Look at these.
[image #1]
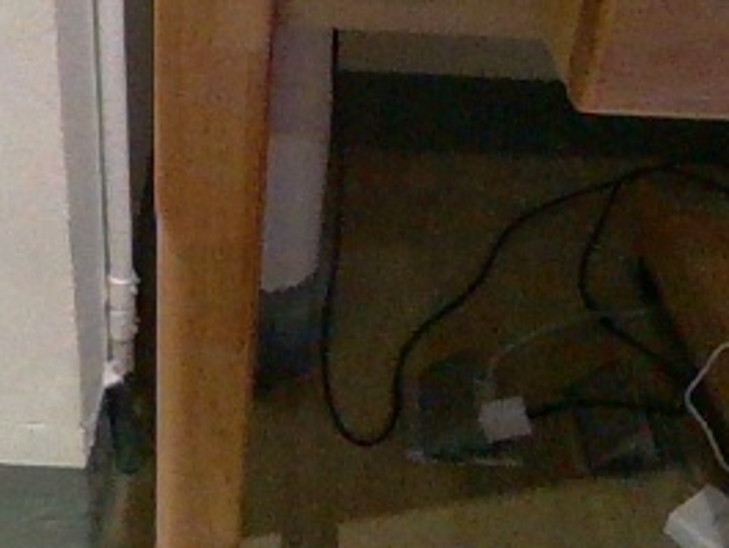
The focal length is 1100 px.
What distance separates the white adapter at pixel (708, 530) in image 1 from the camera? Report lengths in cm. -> 103.7
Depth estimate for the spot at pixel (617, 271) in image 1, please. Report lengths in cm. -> 137.0
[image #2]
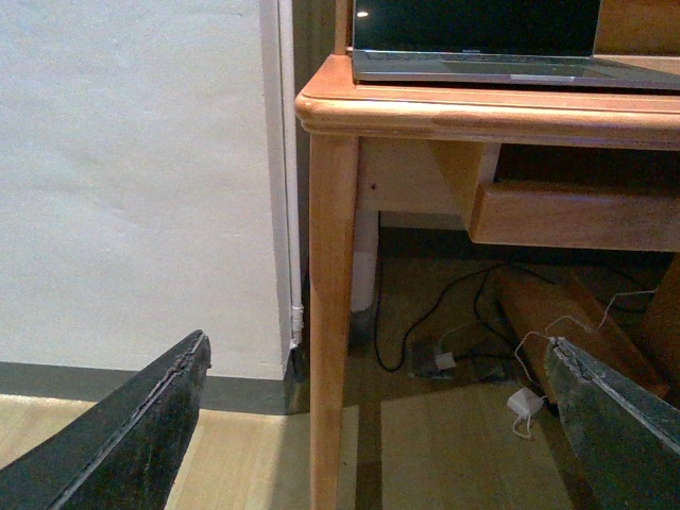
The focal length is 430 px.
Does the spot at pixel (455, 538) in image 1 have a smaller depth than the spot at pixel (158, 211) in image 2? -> No
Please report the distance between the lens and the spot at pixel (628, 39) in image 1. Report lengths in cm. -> 35.0
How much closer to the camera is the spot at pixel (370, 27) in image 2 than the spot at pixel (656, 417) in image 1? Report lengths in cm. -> 64.7
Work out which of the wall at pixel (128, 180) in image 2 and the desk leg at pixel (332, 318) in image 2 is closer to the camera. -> desk leg
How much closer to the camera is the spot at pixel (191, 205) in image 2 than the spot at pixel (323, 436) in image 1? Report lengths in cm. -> 39.9
